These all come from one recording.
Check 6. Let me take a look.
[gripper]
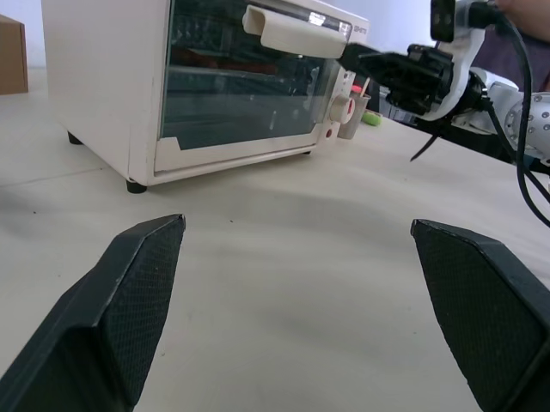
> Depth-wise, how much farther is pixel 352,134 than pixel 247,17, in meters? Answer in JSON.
{"value_m": 0.333}
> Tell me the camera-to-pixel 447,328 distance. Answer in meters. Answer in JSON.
{"value_m": 0.082}
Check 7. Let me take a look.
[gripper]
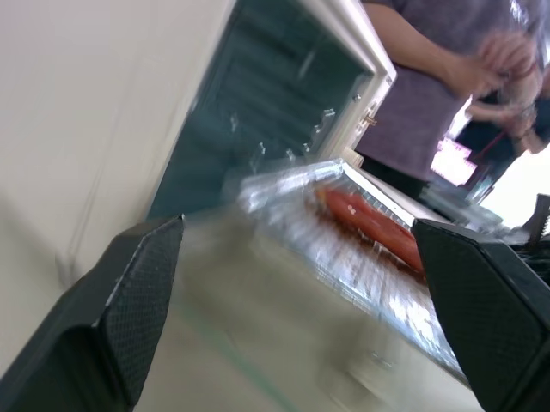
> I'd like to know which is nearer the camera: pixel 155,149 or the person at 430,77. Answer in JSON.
{"value": "pixel 155,149"}
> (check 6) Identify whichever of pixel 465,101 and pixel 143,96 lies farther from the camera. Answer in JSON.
{"value": "pixel 465,101"}
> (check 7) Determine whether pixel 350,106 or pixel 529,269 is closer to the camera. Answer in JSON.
{"value": "pixel 529,269"}
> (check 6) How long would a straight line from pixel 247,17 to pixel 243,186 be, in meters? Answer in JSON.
{"value_m": 0.167}
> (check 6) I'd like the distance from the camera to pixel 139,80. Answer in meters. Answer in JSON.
{"value_m": 0.257}
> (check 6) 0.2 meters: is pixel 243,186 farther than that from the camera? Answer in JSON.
{"value": true}
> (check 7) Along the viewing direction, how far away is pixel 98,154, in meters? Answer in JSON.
{"value_m": 0.142}
